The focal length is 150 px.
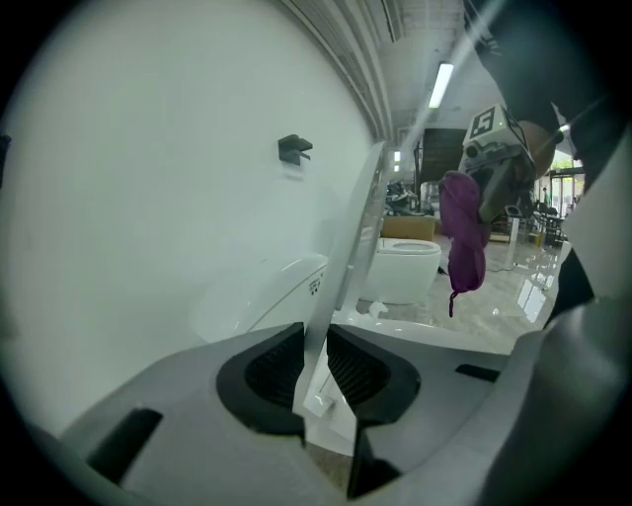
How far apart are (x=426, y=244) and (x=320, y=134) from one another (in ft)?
3.80

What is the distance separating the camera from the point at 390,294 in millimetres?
1060

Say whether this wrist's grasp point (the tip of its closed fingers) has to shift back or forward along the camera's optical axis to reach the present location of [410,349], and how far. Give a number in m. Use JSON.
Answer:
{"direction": "back", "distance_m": 0.047}

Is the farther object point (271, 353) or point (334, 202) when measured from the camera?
point (334, 202)

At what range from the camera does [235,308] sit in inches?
8.14

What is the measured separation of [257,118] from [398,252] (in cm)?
109.4

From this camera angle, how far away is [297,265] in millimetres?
339

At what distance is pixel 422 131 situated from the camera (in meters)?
2.72

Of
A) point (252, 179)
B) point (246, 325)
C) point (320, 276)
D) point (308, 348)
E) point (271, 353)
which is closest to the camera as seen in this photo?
point (271, 353)

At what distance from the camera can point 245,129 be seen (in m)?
0.45

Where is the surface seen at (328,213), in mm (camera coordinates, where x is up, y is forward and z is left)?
(288, 1085, -87)

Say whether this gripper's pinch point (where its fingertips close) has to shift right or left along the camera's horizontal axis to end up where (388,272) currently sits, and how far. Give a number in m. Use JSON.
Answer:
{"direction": "right", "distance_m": 0.509}

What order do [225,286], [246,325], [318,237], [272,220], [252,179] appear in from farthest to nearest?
[318,237] → [272,220] → [252,179] → [225,286] → [246,325]

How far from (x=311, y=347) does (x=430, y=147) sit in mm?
5347

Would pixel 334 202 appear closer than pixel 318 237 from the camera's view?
No

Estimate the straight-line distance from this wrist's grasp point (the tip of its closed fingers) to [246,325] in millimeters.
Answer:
158

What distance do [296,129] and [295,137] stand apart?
0.741 feet

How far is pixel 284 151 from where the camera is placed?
0.62 meters

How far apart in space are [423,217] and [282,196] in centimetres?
115.8

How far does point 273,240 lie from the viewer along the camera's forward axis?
643 mm

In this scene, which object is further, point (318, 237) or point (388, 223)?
point (388, 223)

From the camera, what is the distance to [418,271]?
92.9cm

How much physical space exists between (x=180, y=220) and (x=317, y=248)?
760 mm

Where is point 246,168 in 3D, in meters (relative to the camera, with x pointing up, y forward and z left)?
(0.319, 0.492, 0.266)

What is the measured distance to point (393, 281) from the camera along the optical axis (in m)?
1.02

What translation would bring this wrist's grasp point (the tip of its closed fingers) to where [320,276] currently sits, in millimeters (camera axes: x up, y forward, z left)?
(-12, 298, -3)

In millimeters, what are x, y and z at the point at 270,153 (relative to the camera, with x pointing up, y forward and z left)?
(439, 575, 206)
